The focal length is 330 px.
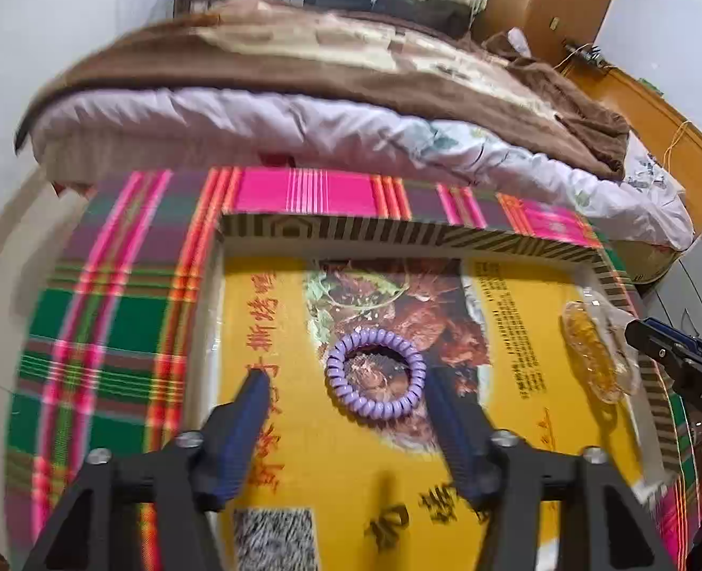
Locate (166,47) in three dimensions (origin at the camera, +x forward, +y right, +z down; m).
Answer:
(0.469, -0.385, -0.501)

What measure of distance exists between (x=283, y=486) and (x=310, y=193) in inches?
8.39

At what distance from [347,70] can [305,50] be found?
0.163m

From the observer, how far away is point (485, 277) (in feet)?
0.777

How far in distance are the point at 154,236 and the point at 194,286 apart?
0.191 feet

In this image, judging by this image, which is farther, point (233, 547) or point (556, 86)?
point (556, 86)

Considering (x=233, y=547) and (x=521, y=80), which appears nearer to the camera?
(x=233, y=547)

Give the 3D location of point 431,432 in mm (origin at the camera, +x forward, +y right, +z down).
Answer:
(158, 43, 78)

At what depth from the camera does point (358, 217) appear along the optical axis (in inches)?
7.89

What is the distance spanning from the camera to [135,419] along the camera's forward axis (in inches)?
5.24

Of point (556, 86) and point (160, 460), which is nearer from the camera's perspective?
point (160, 460)

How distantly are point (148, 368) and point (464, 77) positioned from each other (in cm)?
110.6

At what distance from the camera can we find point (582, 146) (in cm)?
75.5

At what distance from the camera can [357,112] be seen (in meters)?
0.480

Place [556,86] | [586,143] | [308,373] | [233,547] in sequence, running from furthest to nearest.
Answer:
1. [556,86]
2. [586,143]
3. [308,373]
4. [233,547]

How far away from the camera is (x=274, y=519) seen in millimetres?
119

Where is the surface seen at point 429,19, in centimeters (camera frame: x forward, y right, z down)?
(163.7, 53.2, -180.6)

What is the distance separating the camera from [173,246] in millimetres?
203

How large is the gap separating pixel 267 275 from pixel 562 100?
4.970 feet

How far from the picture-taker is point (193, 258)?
20.1 cm

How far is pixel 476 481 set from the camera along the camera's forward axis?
6.4 centimetres

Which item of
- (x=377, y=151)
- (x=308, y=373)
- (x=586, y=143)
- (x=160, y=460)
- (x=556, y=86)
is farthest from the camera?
(x=556, y=86)

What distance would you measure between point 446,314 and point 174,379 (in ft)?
0.552
